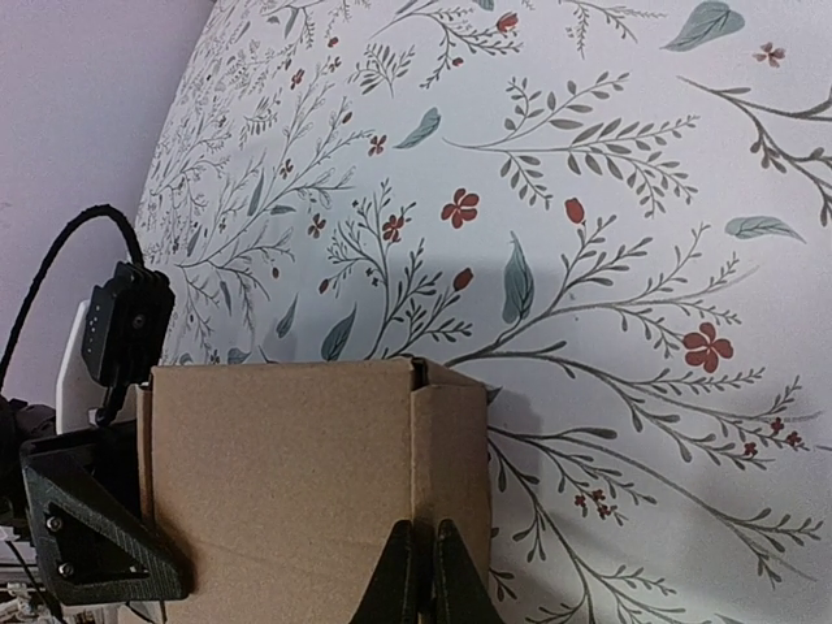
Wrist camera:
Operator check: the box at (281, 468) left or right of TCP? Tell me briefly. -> From what I can see, left.
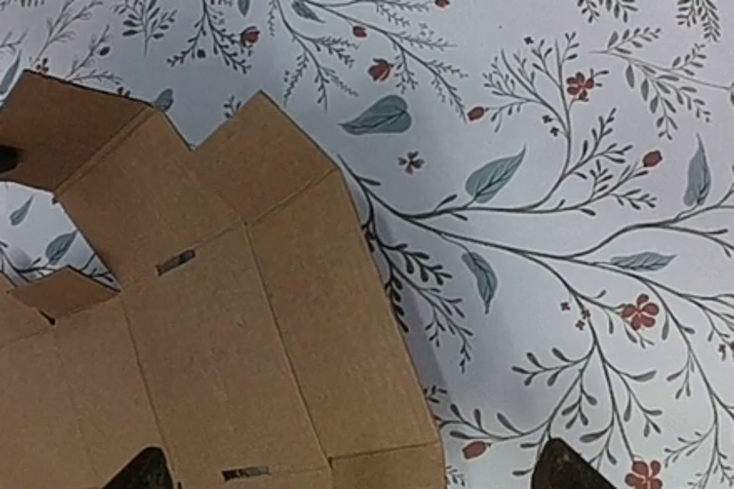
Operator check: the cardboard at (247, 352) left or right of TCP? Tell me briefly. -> From what I can see, left.
